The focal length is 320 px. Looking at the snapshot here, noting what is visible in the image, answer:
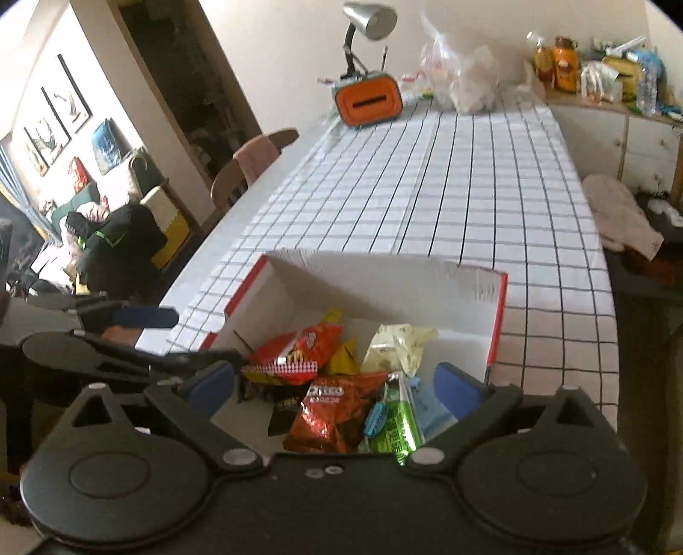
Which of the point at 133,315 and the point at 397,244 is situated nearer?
the point at 133,315

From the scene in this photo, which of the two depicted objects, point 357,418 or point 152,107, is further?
point 152,107

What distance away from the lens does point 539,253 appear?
0.384m

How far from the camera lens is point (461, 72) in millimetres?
658

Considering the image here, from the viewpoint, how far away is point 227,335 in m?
0.337

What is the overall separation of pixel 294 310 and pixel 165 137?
2.249 metres

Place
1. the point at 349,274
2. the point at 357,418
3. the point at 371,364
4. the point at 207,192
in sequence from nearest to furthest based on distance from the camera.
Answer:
the point at 357,418, the point at 371,364, the point at 349,274, the point at 207,192

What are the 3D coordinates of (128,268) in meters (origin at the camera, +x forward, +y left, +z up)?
(1.599, 1.268, 0.070)

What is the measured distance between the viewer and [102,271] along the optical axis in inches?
57.64

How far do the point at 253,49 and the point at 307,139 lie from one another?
68.8 cm

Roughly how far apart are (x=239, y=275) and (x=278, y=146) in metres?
0.708

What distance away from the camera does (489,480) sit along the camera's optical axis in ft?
0.147

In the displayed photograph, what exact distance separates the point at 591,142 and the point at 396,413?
3.330ft

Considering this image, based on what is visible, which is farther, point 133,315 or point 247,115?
point 247,115

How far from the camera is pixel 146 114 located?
1.769 m

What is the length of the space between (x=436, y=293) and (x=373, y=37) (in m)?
0.912

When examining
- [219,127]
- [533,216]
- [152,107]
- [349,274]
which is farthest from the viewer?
[219,127]

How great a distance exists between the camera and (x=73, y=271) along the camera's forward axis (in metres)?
1.884

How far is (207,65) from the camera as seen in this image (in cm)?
247.3

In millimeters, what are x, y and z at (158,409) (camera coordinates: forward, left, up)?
(66, 47, -33)

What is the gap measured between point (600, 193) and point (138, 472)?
1112 millimetres

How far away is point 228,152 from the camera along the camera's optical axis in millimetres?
3378

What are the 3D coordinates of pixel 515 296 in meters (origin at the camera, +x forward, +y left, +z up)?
(0.355, -0.218, -0.022)
